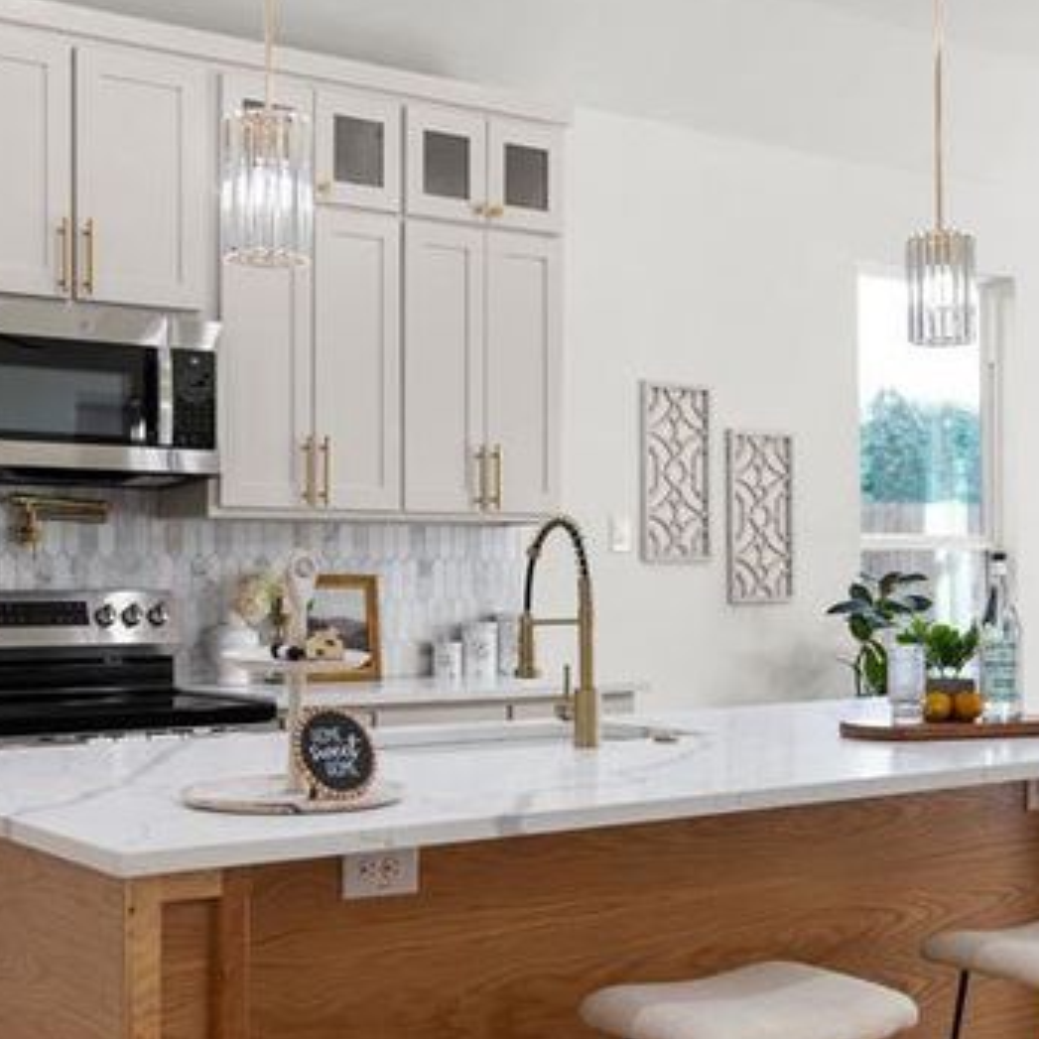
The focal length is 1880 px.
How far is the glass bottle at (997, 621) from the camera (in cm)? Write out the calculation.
Edges: (998, 549), (1001, 712)
True size ≈ 32.1 cm
Apparent size = √((1001 − 998)² + (712 − 549)²) = 163 px
Distance from the camera = focal length × true size / apparent size = 1880 × 32.1 / 163 = 370.2 cm
